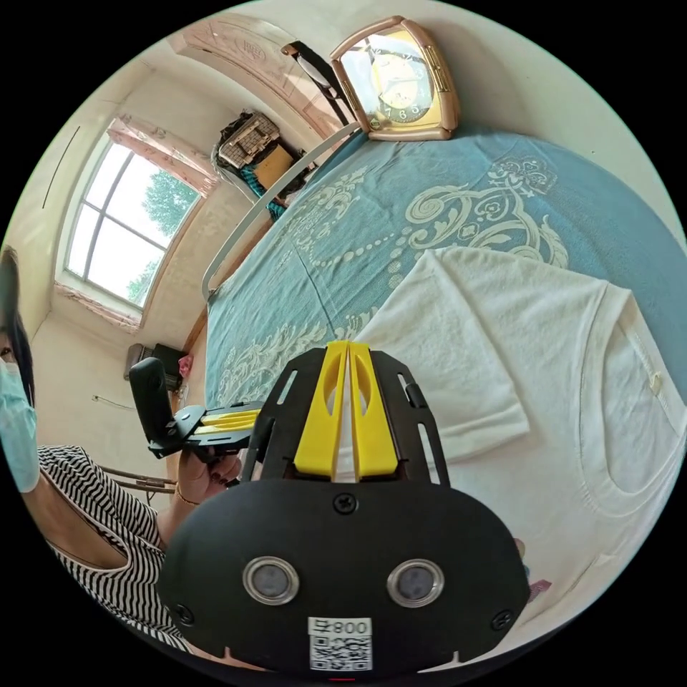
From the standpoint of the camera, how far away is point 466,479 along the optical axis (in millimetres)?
143

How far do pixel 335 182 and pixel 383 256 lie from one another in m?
0.460

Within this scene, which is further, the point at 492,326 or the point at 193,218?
the point at 193,218

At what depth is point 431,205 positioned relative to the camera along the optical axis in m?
0.272

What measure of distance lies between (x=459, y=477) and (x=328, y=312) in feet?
0.950

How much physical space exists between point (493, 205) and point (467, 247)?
0.116 metres

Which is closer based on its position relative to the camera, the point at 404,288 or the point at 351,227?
the point at 404,288

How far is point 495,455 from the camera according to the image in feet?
0.445

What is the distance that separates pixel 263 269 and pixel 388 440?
0.640 metres

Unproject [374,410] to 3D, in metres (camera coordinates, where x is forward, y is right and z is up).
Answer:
(0.077, 0.011, -0.024)

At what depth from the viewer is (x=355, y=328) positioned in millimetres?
284

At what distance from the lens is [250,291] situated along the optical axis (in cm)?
57.1

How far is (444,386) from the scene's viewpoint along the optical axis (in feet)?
0.608

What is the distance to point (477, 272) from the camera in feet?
0.628

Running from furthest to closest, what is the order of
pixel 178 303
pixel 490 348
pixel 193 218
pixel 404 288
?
pixel 178 303, pixel 193 218, pixel 404 288, pixel 490 348

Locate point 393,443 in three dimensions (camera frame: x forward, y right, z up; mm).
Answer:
(66, 17, -34)

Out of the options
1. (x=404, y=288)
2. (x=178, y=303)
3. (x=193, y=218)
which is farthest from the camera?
(x=178, y=303)

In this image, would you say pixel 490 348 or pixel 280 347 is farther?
pixel 280 347

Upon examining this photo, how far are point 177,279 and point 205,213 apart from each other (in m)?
1.208

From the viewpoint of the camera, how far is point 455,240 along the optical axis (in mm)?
231

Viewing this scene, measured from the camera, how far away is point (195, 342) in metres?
3.403

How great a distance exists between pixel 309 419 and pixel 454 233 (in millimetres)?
300

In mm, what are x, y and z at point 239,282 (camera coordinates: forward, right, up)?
(663, -402, 249)
